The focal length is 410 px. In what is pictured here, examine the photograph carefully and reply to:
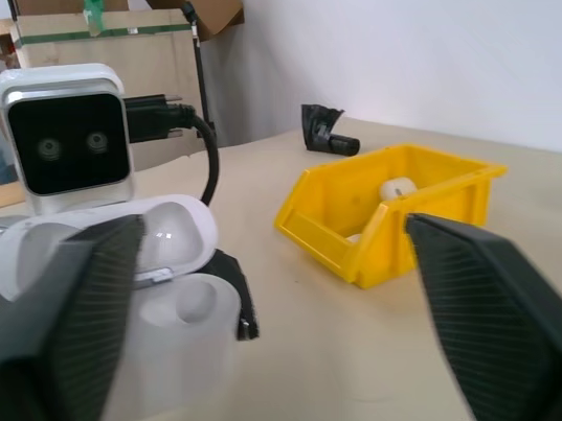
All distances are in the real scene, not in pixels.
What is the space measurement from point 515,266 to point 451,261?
0.54 inches

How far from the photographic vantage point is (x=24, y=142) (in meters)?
0.147

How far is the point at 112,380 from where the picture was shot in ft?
0.253

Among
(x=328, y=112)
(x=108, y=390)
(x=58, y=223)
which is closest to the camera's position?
(x=108, y=390)

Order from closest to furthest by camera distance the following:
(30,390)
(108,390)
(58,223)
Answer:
(30,390) < (108,390) < (58,223)

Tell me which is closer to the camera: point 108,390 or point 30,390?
point 30,390

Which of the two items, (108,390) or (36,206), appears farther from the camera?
(36,206)

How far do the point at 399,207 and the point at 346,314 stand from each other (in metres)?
0.094

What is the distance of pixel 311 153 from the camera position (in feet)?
2.530

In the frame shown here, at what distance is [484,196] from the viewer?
0.388m

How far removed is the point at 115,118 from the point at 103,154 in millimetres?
15

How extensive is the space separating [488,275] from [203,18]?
1094 mm

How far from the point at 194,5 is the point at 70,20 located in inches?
11.59

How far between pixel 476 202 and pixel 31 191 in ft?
1.168

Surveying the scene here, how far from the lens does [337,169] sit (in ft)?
1.437

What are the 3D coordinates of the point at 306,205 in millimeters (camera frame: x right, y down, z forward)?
(25, -5, 425)

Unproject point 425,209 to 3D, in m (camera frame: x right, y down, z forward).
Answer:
(0.119, -0.001, 0.351)

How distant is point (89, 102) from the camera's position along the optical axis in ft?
0.506

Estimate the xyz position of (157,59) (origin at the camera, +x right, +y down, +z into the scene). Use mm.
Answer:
(-296, -363, 969)

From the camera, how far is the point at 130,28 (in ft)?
3.001

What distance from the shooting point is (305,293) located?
35.3 centimetres

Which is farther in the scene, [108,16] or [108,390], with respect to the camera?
[108,16]

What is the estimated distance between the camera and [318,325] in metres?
0.314
